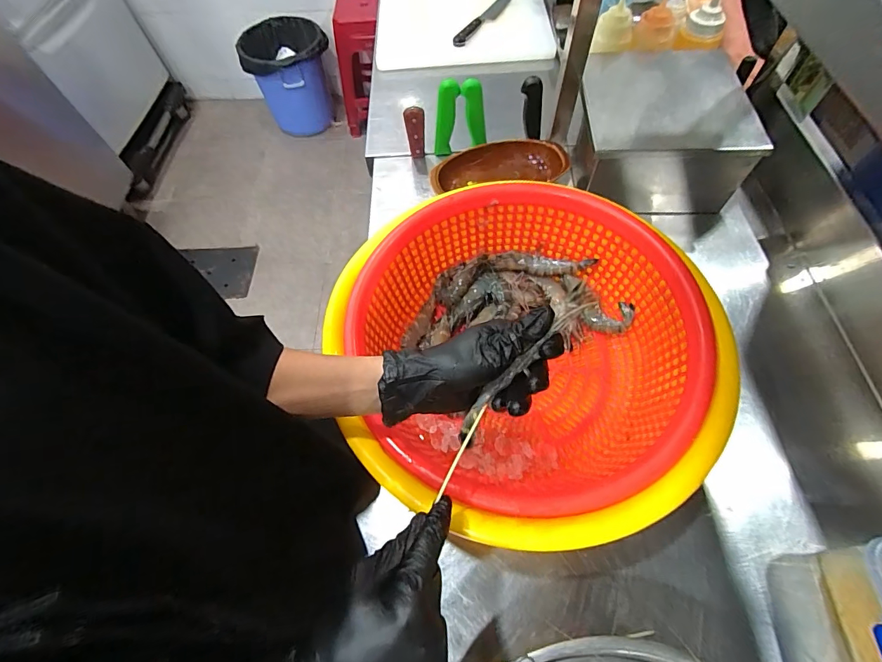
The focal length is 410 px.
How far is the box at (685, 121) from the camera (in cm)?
66.7
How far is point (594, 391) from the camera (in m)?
0.421
